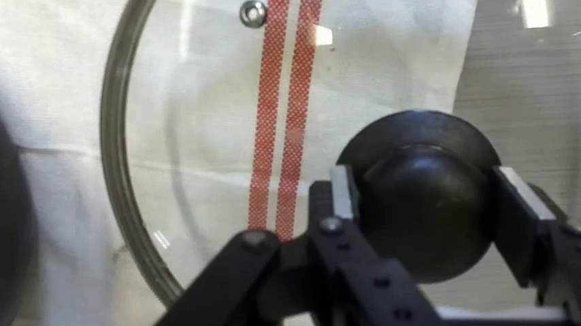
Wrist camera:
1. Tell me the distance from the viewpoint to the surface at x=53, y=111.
Approximately 25.7 centimetres.
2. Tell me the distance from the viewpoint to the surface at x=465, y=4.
Approximately 21.7 centimetres.
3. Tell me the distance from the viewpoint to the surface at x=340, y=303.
Approximately 10.4 centimetres.
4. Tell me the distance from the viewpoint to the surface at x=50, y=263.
Approximately 29.1 centimetres.
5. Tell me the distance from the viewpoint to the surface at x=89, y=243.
Approximately 28.3 centimetres.
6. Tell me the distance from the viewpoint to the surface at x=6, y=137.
Approximately 25.1 centimetres.
